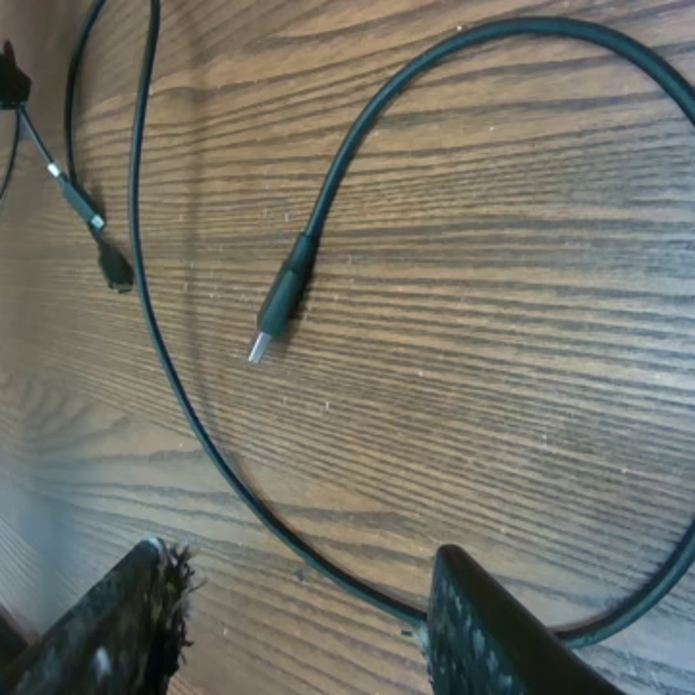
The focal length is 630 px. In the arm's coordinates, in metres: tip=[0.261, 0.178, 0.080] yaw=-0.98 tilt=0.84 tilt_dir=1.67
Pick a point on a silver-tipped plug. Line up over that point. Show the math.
Silver-tipped plug: at (265, 338)
Going straight down, the gripper lands at: (566, 464)
Gap right in the picture: about -0.107 m
Gap up in the picture: about 0.027 m
Picture right, in the arm's axes = (cos(yaw), sin(yaw)) = (cos(-0.98), sin(-0.98)) = (0.557, -0.830)
Picture up, in the arm's axes = (-sin(yaw), cos(yaw)) = (0.830, 0.557)
Move = gap right * picture right + gap up * picture up = -0.107 * (0.557, -0.830) + 0.027 * (0.830, 0.557) = (-0.037, 0.104) m
New position = tip + move = (0.261, 0.178) + (-0.037, 0.104) = (0.224, 0.282) m
Length of the move = sqrt((-0.037)^2 + 0.104^2) = 0.110 m
Lined up already (within 0.02 m)? 0.110 >= 0.02, so no
